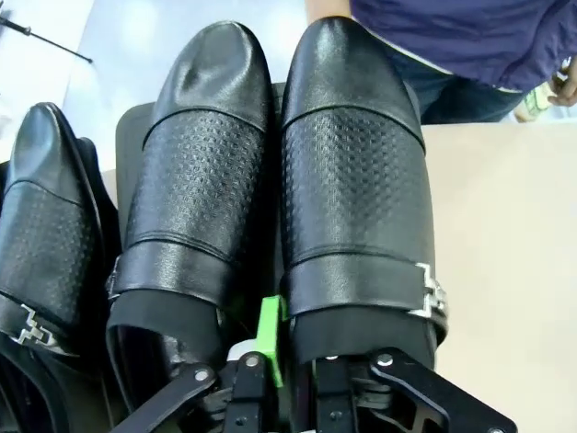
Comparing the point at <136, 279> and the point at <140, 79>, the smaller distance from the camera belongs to the point at <136, 279>.
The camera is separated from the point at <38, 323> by 155 mm.
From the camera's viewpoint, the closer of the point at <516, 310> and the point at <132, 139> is the point at <132, 139>.
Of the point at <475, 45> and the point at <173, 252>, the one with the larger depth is the point at <475, 45>.
